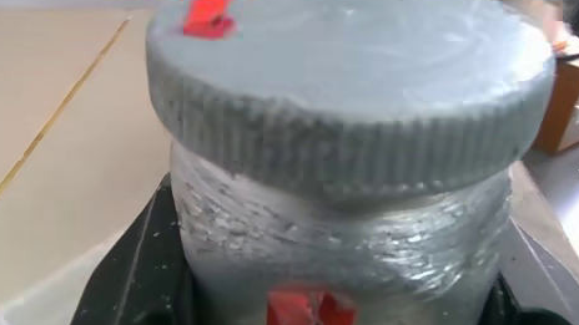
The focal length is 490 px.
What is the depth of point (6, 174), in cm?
35.7
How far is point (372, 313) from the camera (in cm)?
5.7
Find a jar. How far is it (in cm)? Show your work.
Location: (346, 309)
Endpoints: (175, 199), (507, 199)
Span in pixels = 507 - 175 = 332 px
True span ≈ 4.1 cm
Distance = focal length · true span / span in pixels = 490 · 4.1 / 332 = 6.1 cm
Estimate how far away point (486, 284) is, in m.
0.06
